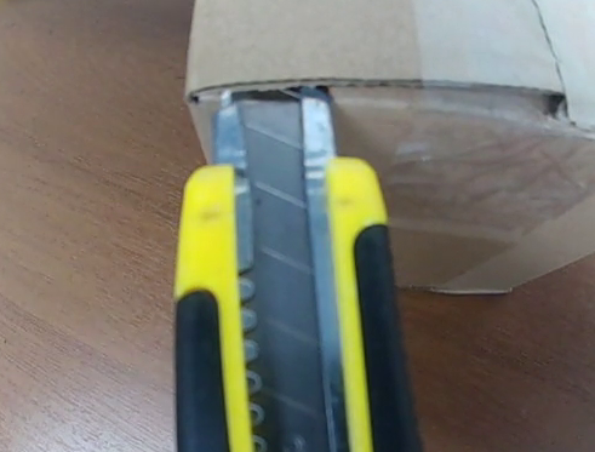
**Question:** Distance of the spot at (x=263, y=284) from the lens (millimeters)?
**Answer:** around 70 mm

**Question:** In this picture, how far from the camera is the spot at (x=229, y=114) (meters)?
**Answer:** around 0.079 m

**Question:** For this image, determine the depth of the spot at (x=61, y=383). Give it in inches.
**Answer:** around 8.8 in

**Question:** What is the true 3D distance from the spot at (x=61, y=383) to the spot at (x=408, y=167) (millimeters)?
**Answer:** around 205 mm

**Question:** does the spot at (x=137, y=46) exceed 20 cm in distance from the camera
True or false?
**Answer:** true

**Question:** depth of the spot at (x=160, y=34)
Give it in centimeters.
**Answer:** around 28.1 cm

